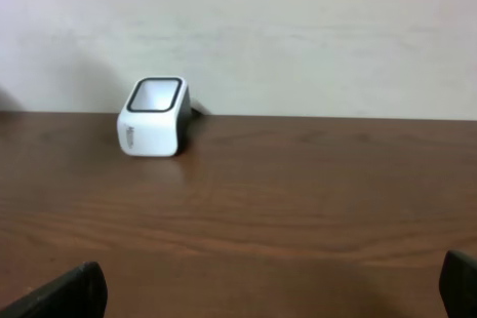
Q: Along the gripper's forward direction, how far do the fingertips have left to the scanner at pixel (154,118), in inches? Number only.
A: 14.8
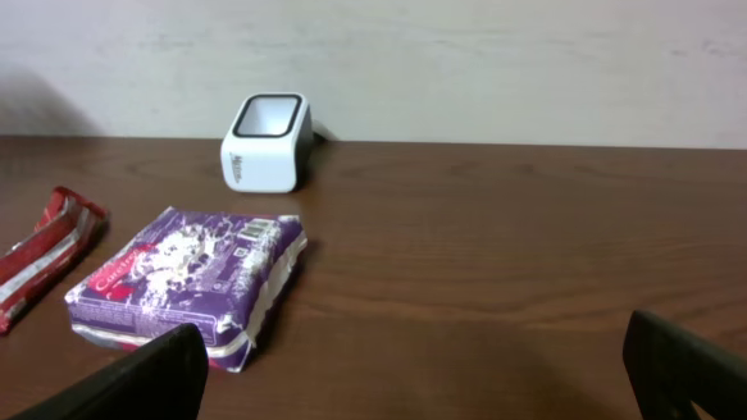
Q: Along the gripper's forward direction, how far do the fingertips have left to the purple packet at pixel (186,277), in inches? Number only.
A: 6.2
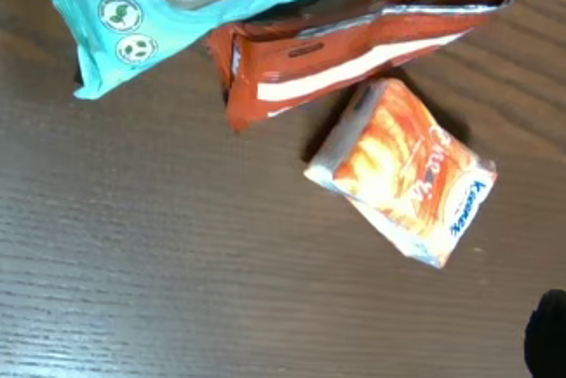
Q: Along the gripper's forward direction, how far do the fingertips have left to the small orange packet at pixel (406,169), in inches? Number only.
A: 4.9
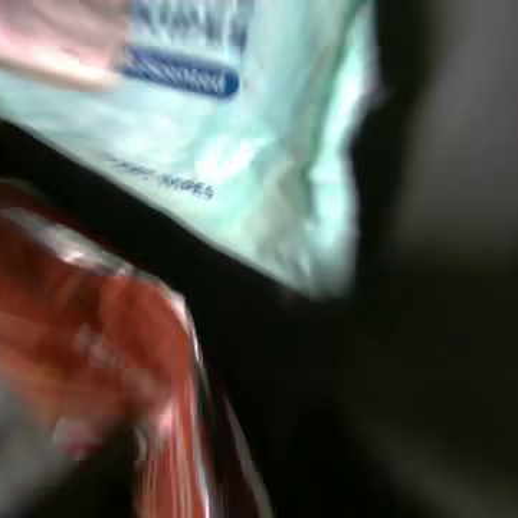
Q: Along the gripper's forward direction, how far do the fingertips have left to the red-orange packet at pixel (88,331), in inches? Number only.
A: 0.6
